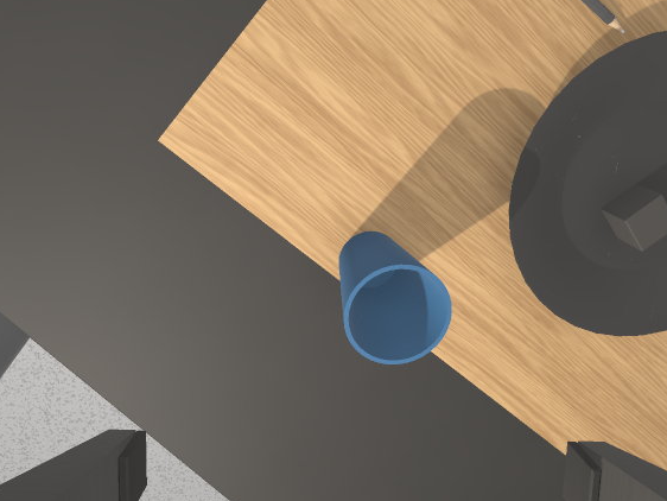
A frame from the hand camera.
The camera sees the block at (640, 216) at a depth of 44.2 cm.
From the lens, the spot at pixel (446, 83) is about 43.0 cm away.
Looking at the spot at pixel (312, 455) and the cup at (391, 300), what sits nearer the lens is the cup at (391, 300).
